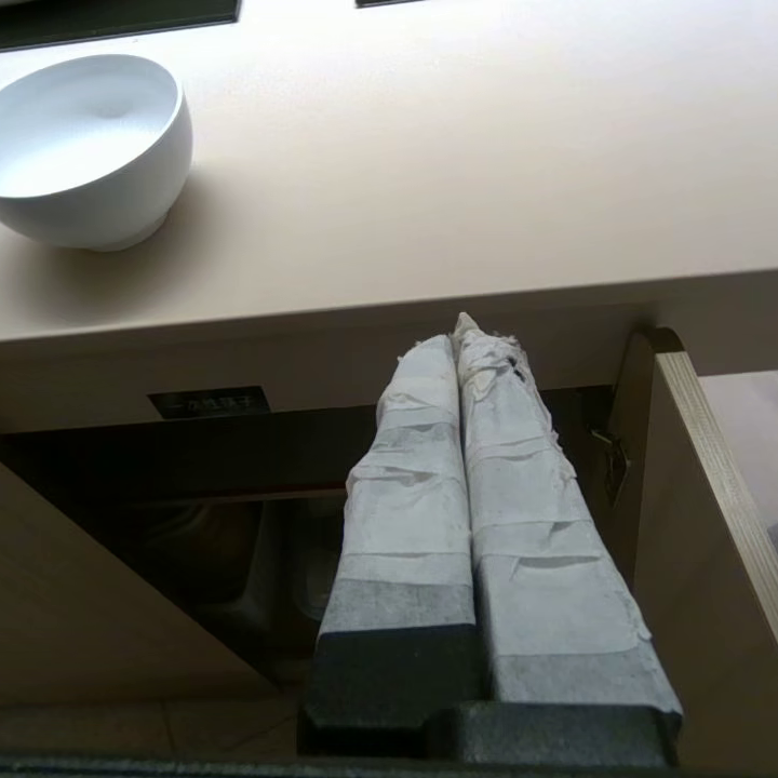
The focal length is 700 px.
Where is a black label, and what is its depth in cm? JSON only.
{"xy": [211, 403], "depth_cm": 41.6}
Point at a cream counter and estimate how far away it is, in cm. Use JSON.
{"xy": [571, 142], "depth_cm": 38.3}
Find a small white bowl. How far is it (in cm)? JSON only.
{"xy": [74, 151], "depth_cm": 38.8}
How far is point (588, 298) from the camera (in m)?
0.335
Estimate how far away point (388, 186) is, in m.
0.375
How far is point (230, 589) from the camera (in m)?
0.912
